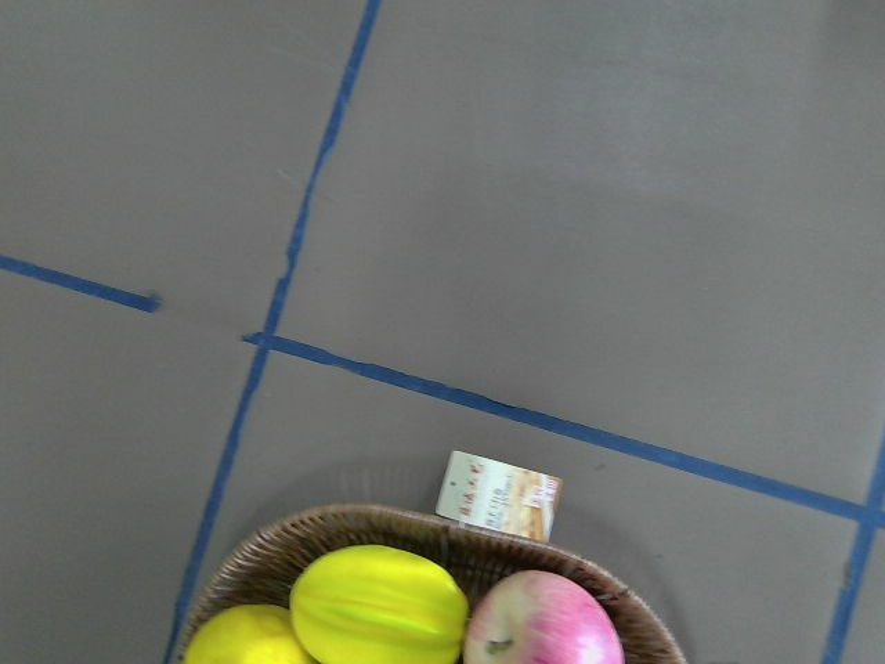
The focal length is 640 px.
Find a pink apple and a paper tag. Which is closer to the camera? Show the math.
Pink apple: pixel (535, 619), depth: about 32.7 cm
Paper tag: pixel (492, 494), depth: about 40.7 cm
Depths: 32.7 < 40.7
Closer to the camera: pink apple
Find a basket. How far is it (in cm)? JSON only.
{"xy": [259, 573], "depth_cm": 40.4}
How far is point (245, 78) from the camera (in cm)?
47.2
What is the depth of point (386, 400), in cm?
43.4
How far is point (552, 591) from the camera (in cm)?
34.0
